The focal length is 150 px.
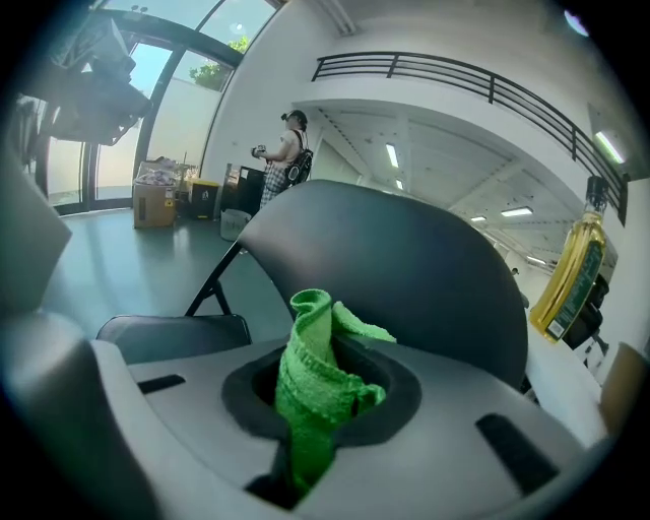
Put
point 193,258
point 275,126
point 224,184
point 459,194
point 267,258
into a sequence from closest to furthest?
point 267,258 < point 193,258 < point 224,184 < point 275,126 < point 459,194

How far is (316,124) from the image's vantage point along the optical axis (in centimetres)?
285.8

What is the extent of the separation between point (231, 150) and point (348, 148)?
11.584 feet

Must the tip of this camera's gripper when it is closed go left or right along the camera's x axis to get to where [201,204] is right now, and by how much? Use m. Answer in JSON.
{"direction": "left", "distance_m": 1.638}

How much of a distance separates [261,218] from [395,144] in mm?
4001

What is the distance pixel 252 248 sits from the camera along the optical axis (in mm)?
273

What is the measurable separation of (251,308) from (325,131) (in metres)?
4.118

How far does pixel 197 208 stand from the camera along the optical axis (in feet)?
5.466

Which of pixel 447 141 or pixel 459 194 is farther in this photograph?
pixel 459 194

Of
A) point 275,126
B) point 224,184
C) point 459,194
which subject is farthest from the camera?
point 459,194

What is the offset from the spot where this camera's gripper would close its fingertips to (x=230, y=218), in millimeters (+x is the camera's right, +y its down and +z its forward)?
(-1016, -476, 1386)

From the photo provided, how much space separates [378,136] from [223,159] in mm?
3167

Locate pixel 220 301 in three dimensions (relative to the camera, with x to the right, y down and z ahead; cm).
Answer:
(-27.9, 11.7, 36.2)

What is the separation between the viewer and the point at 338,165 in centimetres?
439.4

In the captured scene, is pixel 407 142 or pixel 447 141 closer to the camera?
pixel 447 141

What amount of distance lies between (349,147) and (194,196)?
4.369 metres

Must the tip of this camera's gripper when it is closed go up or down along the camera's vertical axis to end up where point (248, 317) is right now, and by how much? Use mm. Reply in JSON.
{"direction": "down", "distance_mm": 336}

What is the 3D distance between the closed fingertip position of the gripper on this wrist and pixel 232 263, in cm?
144.3

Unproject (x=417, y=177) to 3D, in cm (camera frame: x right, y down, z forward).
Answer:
(293.6, -252.8, 405.6)

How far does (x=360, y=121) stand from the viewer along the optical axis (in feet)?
8.168

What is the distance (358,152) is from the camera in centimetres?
436.6

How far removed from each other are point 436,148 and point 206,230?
4.076 m

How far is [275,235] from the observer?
0.761 ft

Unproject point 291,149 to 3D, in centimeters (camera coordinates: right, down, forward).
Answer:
(-33.4, -112.1, 138.5)

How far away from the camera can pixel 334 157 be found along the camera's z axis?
13.398 feet

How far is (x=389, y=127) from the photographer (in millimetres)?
2294

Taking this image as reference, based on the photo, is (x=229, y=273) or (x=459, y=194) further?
(x=459, y=194)
